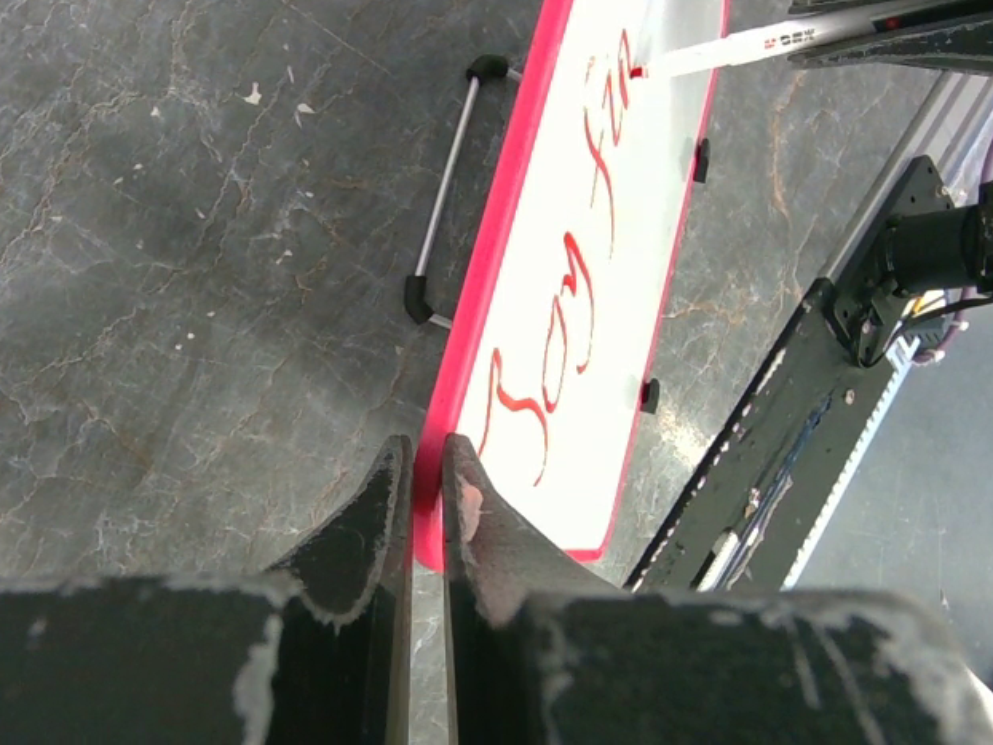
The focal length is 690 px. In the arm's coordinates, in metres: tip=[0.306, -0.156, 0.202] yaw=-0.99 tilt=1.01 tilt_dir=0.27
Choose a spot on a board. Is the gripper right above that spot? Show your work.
Board: pixel (546, 362)
Going straight down, the gripper lands at: (249, 423)
Error right in the image ≈ 0.054 m
Error up in the image ≈ 0.022 m
Image right, in the arm's axes = (cos(yaw), sin(yaw)) = (cos(-0.99), sin(-0.99)) = (0.549, -0.836)
Image up, in the arm's axes = (-sin(yaw), cos(yaw)) = (0.836, 0.549)
Move = error right × image right + error up × image up = 0.054 × (0.549, -0.836) + 0.022 × (0.836, 0.549) = (0.048, -0.033) m
New position = tip + move = (0.306, -0.156) + (0.048, -0.033) = (0.354, -0.189) m
Distance to move = √(0.048² + (-0.033)²) = 0.058 m
Lined up (within 0.02 m)? 0.058 ≥ 0.02, so no
